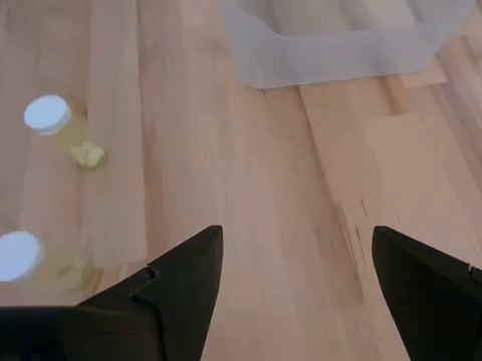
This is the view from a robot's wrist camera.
Does a 6 cm opening suffice to grasp the white cap at 48,111 across its width? Return a boolean. True
Distance of the white cap at 48,111 from the lens? I need it in cm. Use a full sentence. The z-distance from the camera to the white cap at 48,111 is 20.8 cm.
